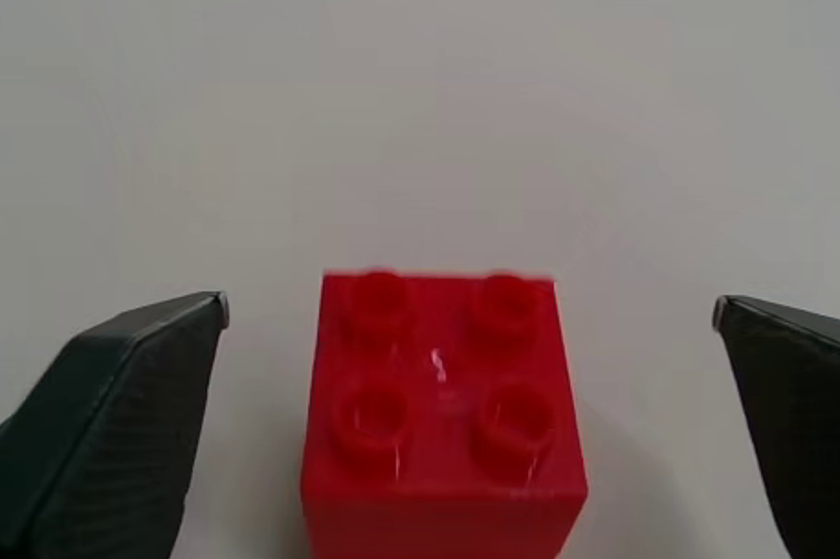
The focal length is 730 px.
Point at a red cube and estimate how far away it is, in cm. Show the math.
Position in the image: (446, 481)
Endpoints: (307, 435), (579, 439)
Apparent size = sqrt((579 - 307)^2 + (439 - 435)^2) = 272 px
True size ≈ 3.2 cm
Distance = focal length * true size / apparent size = 730 * 3.2 / 272 = 8.6 cm
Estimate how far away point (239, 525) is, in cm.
10.5
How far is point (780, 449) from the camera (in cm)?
8.3
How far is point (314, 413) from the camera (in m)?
0.087
